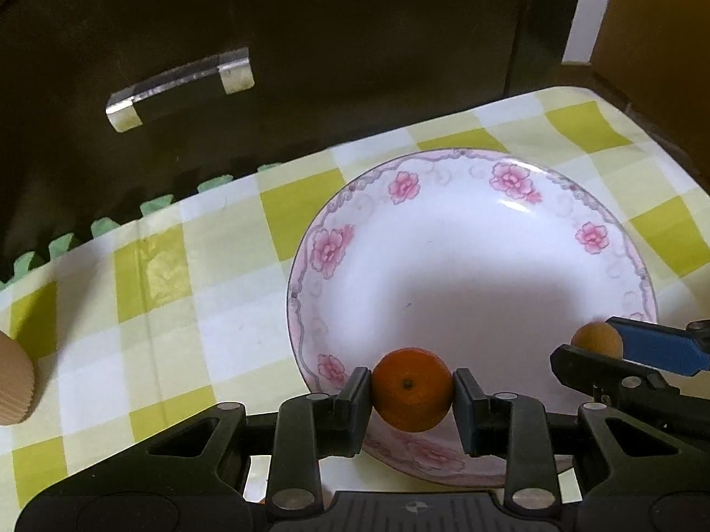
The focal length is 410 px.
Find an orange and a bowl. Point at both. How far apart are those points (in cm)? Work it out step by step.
Orange: at (412, 384), depth ≈ 14.1 cm
Bowl: at (478, 258), depth ≈ 22.4 cm
Difference across the image ≈ 6.1 cm
Depth difference = 22.4 - 14.1 = 8.3 cm
Straight-line distance = √(difference across the image² + depth difference²) = √(6.1² + 8.3²) = 10.3 cm
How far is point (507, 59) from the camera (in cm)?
26.2
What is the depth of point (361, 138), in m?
0.274
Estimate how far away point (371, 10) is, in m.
0.200
